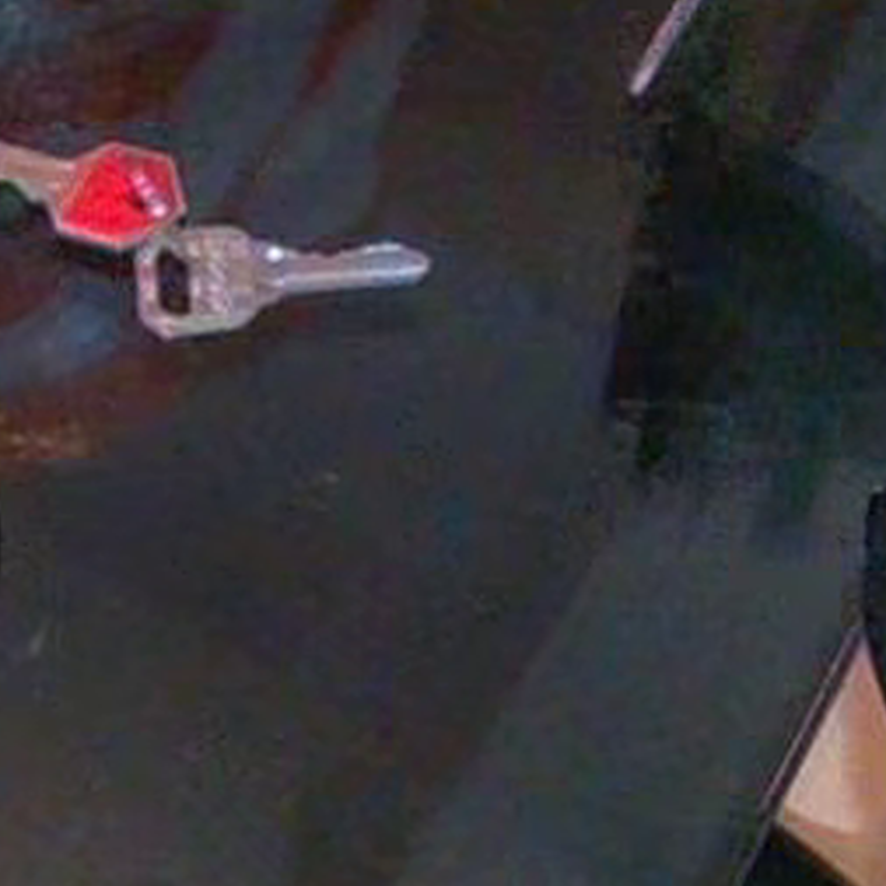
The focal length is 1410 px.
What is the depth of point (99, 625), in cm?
20.6
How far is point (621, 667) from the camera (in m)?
0.207
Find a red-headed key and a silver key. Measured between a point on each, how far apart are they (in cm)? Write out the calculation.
Red-headed key: pixel (113, 194), depth: about 23.5 cm
Silver key: pixel (204, 278), depth: about 22.7 cm
Gap in the image plane: about 2.2 cm
Depth gap = 23.5 - 22.7 = 0.8 cm
Distance = sqrt(gap in the image plane^2 + depth gap^2) = sqrt(2.2^2 + 0.8^2) = 2.3 cm
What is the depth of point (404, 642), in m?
0.207
